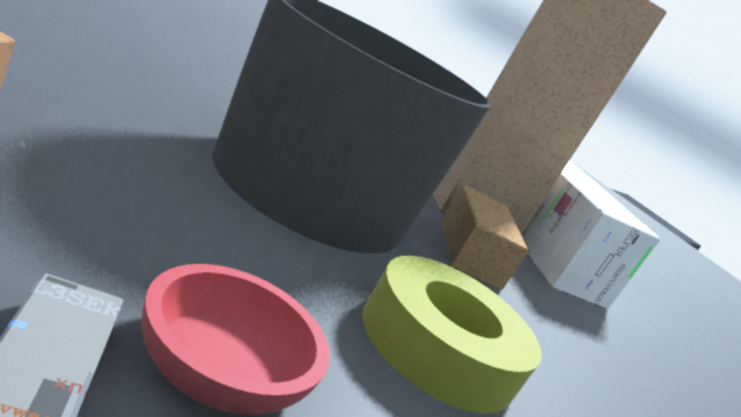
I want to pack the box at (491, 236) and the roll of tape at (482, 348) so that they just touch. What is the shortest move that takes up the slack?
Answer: 5cm
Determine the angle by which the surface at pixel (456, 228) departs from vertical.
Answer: 0 deg
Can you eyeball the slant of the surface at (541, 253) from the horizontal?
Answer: 90 deg
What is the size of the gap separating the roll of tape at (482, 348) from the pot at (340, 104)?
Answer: 3cm
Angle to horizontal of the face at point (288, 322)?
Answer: 76 deg
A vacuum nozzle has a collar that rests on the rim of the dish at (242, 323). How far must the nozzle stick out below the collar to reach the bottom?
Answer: 1cm
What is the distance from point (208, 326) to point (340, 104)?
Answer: 10cm
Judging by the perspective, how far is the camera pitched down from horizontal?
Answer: 19 deg
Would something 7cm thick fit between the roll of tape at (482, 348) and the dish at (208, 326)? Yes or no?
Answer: No
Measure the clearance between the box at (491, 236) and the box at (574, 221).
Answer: 4cm
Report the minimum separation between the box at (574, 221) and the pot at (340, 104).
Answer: 10cm
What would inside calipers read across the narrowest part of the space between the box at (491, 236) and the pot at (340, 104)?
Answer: 3cm
